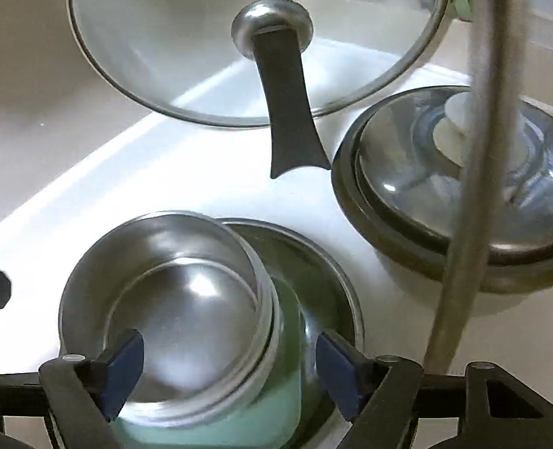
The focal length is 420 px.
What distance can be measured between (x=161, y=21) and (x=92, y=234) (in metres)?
0.234

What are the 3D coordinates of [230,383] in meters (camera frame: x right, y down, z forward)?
(-0.021, 0.075, 0.195)

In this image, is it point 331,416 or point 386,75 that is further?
point 386,75

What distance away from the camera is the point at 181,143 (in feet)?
1.547

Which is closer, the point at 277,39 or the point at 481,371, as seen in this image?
the point at 481,371

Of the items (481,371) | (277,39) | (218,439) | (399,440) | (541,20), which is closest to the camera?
(399,440)

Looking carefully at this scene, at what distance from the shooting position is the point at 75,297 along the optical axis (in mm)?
219

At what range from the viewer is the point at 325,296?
0.285 metres

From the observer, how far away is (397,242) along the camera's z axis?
233 mm

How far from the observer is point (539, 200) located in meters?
0.226

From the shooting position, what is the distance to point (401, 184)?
10.00 inches

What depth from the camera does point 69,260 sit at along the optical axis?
0.390m

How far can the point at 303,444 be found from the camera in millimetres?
218

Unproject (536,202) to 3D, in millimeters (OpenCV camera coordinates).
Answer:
(157, -14, 225)

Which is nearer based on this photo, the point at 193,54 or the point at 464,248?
the point at 464,248

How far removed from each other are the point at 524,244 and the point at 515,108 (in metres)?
0.138

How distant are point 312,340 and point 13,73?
331mm

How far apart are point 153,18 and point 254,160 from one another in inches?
7.26

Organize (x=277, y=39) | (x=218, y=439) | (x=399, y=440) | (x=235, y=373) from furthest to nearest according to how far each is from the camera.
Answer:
(x=277, y=39), (x=218, y=439), (x=235, y=373), (x=399, y=440)

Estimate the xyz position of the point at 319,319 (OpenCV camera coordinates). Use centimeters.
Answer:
(2.9, 6.2, 27.9)

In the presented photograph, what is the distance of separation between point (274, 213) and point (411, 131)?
155 mm

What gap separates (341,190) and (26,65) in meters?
0.290

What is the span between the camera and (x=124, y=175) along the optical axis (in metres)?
0.435
